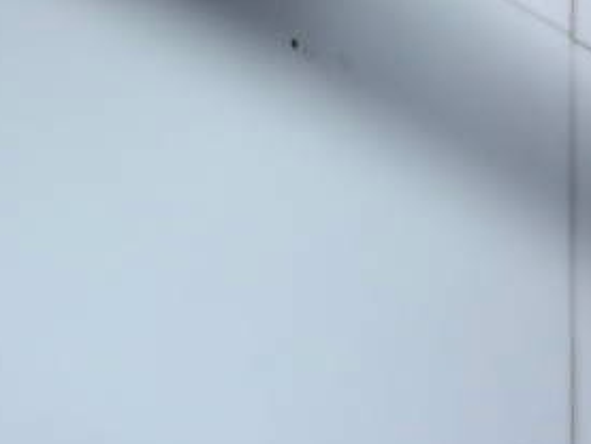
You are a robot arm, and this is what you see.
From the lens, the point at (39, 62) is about 11.2 inches away.
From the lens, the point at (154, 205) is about 10.9 inches away.
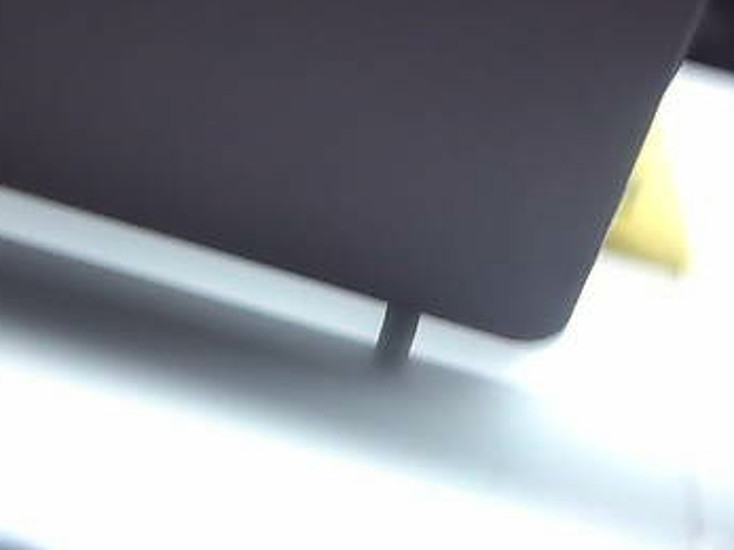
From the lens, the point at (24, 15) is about 22.3 inches away.
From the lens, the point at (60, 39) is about 22.4 inches away.
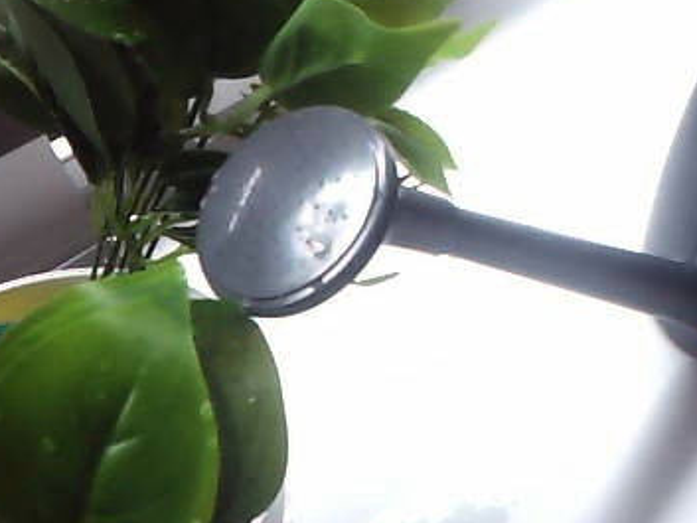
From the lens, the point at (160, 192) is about 11.1 inches away.
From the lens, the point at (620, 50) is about 22.7 inches away.
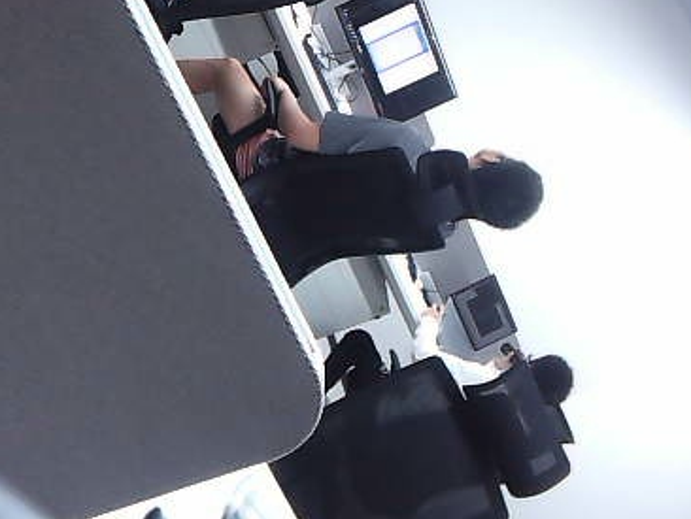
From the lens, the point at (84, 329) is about 12.9 inches away.
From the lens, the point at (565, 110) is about 147.4 inches away.
